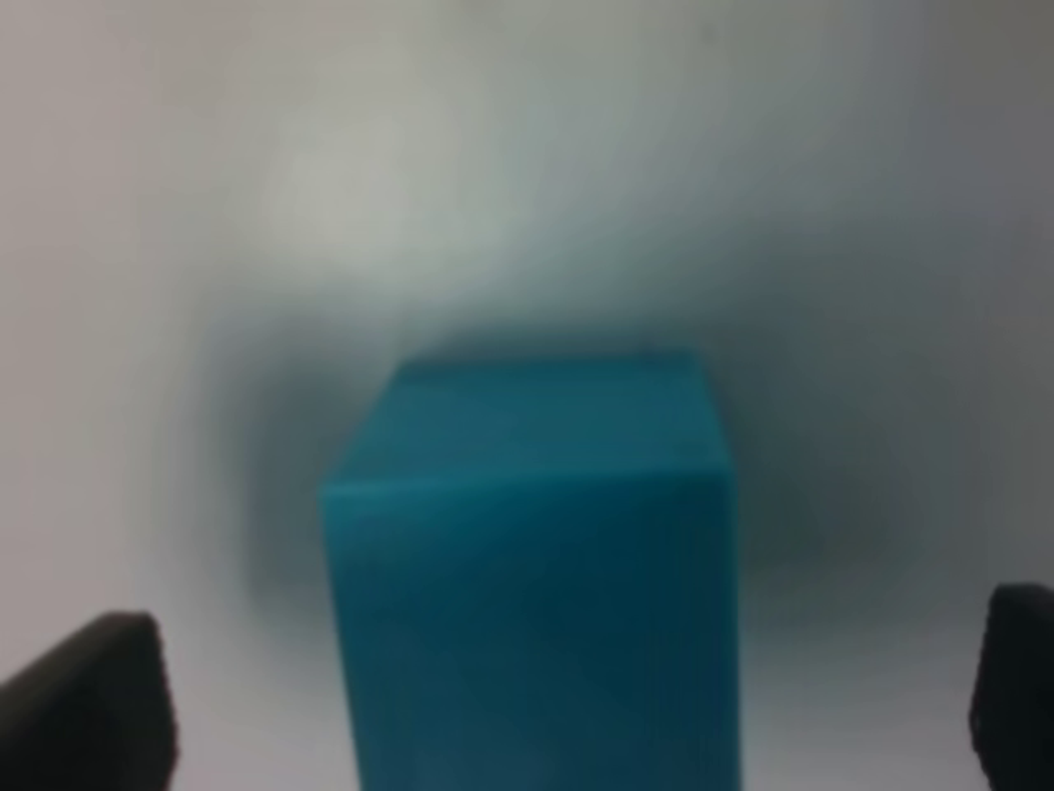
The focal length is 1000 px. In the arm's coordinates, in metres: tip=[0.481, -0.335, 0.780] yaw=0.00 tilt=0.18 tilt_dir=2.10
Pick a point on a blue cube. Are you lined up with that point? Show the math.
Blue cube: pixel (536, 577)
Going straight down, the gripper lands at: (551, 646)
Error right in the picture ≈ -0.001 m
Error up in the picture ≈ 0.016 m
Picture right, in the arm's axes = (cos(yaw), sin(yaw)) = (cos(0.00), sin(0.00)) = (1.000, 0.000)
Picture up, in the arm's axes = (-sin(yaw), cos(yaw)) = (0.000, 1.000)
Move = error right × picture right + error up × picture up = -0.001 × (1.000, 0.000) + 0.016 × (0.000, 1.000) = (-0.001, 0.016) m
New position = tip + move = (0.481, -0.335) + (-0.001, 0.016) = (0.480, -0.319) m
Distance to move = √((-0.001)² + 0.016²) = 0.016 m
Lined up (within 0.02 m)? 0.016 < 0.02, so yes
